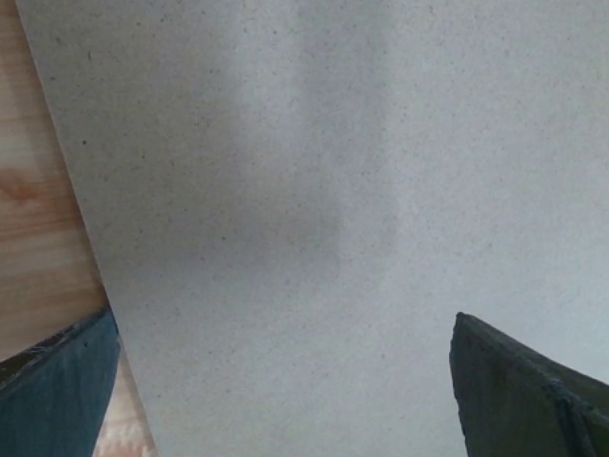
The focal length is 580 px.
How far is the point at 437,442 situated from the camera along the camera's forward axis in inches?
9.95

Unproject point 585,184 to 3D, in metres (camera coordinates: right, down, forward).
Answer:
(0.101, -0.016, 0.213)

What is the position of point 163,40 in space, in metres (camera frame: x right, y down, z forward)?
(-0.030, -0.040, 0.124)

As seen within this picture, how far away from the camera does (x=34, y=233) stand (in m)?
0.13

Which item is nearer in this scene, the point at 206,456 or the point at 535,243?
the point at 206,456

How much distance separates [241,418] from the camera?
0.19 m

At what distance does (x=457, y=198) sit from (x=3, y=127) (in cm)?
13.1

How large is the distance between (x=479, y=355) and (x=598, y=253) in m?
0.14

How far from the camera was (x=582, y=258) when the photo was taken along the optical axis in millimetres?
236

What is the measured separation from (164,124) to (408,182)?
76mm

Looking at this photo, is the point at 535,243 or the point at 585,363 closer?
the point at 535,243

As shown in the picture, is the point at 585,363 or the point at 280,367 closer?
the point at 280,367

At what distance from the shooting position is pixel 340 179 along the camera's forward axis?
0.16 meters

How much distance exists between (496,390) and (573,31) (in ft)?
0.39

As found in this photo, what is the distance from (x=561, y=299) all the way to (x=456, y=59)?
128 mm

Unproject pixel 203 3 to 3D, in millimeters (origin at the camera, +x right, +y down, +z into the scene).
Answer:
(-22, -48, 125)

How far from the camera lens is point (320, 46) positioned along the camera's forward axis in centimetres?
14.1

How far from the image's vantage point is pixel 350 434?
0.22 m

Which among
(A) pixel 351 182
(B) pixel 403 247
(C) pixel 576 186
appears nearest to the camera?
(A) pixel 351 182

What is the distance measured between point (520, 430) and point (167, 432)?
0.11 m

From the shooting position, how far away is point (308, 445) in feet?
0.70

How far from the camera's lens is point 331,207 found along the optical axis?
0.17m

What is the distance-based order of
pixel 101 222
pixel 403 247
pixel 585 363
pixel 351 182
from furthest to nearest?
1. pixel 585 363
2. pixel 403 247
3. pixel 351 182
4. pixel 101 222
